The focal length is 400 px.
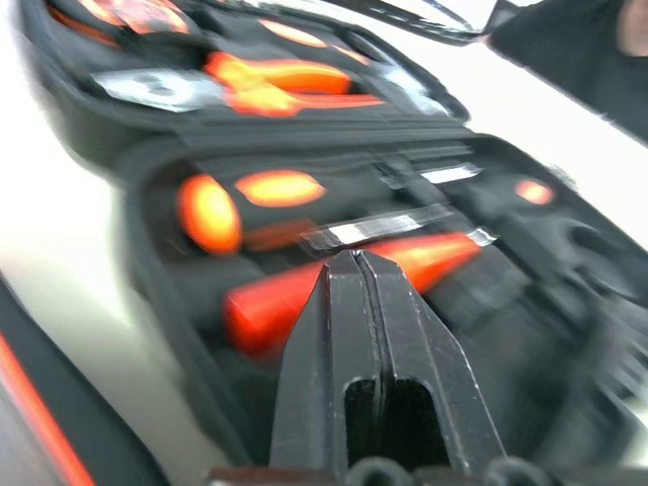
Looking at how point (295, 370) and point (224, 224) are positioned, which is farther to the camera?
point (224, 224)

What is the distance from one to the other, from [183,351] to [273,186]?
66 millimetres

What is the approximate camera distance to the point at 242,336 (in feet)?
0.323

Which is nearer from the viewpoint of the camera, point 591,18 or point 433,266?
point 433,266

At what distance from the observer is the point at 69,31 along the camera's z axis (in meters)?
0.156

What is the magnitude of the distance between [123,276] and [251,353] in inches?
2.28

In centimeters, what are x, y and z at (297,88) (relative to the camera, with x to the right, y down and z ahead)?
(-1.3, -8.0, 20.5)

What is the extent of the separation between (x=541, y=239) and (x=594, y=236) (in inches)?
2.17

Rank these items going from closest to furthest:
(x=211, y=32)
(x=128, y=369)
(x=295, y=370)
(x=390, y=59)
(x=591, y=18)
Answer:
1. (x=295, y=370)
2. (x=128, y=369)
3. (x=211, y=32)
4. (x=390, y=59)
5. (x=591, y=18)

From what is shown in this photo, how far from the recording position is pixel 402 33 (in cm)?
52.2

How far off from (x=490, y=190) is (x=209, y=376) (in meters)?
0.170

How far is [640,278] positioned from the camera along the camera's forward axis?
0.666 ft

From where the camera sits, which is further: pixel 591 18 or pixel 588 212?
pixel 591 18

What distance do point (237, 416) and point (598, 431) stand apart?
107 millimetres

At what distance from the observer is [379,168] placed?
0.589ft

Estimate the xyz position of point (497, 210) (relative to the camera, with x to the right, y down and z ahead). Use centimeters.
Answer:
(8.4, -1.6, 19.0)

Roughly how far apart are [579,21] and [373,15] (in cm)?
53.1

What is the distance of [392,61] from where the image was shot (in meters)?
0.306

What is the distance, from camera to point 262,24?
0.235m

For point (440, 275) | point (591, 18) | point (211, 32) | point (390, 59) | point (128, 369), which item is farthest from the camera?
point (591, 18)

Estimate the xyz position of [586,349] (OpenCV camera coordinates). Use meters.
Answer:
(0.096, 0.039, 0.144)

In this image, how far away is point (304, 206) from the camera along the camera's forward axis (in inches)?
5.56

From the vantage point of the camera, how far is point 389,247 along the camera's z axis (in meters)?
0.141
